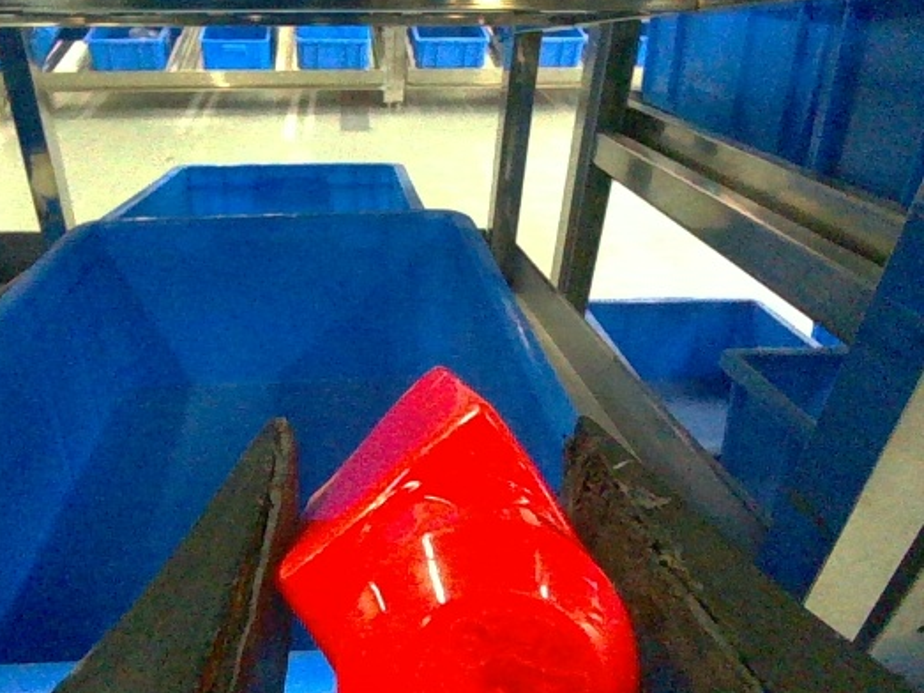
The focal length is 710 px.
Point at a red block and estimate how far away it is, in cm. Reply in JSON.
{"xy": [456, 571], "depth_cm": 7.0}
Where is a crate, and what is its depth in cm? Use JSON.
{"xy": [113, 412], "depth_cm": 61.1}
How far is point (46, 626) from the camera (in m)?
0.418
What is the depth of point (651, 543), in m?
0.072
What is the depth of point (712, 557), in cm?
7.2
